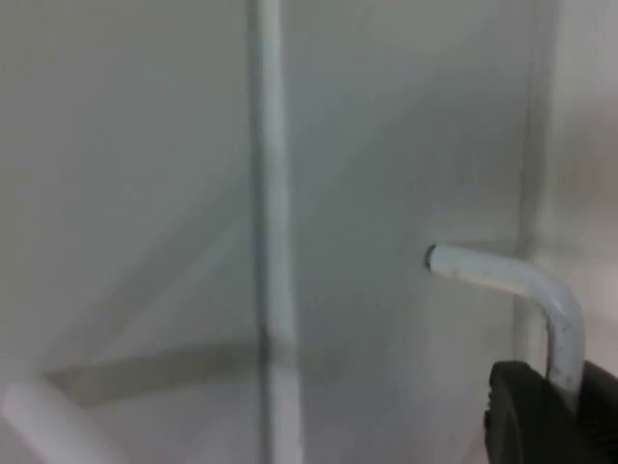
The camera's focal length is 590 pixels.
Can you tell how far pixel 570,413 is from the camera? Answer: Somewhere near 3.8 inches.
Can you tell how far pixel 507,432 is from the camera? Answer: Somewhere near 4.2 inches.
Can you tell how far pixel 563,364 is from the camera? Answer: Somewhere near 4.3 inches.
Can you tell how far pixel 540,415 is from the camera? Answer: Somewhere near 3.7 inches.
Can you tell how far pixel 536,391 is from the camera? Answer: Somewhere near 4.0 inches.
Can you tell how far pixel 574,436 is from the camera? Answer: Somewhere near 3.5 inches.
